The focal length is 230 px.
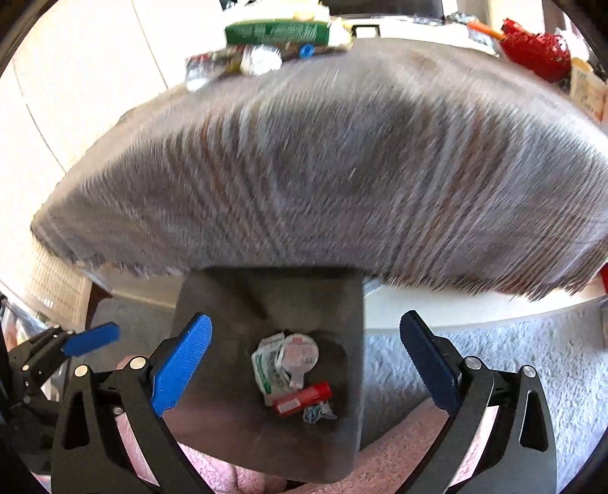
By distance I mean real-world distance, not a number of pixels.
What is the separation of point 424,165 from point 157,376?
0.13 m

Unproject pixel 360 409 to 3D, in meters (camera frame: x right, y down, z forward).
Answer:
(0.040, 0.113, 0.135)

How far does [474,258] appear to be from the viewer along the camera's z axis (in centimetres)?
14.2

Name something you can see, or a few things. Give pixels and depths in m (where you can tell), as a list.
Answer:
- crumpled green-and-white wrapper (268, 368): 0.168 m
- white round lid (301, 351): 0.170 m
- green packet (275, 30)
- red tube (301, 398): 0.147 m
- small blue scrap (317, 412): 0.141 m
- grey bin (227, 304): 0.210 m

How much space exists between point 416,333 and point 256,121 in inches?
4.43

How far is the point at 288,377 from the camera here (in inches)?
6.36

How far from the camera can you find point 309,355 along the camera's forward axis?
6.59 inches

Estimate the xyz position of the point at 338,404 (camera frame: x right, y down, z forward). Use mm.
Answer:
(25, 111, 141)

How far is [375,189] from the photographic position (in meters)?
0.11

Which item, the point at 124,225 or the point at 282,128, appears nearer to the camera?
the point at 282,128

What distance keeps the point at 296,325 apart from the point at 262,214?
0.10 meters

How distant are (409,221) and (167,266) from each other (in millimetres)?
237

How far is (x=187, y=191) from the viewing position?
0.12 m

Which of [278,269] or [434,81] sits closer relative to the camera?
[434,81]

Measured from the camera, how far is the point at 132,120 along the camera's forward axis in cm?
23.9

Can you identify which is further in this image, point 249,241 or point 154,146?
point 249,241

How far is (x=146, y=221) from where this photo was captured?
0.506 ft

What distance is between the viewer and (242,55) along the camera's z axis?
0.16 meters
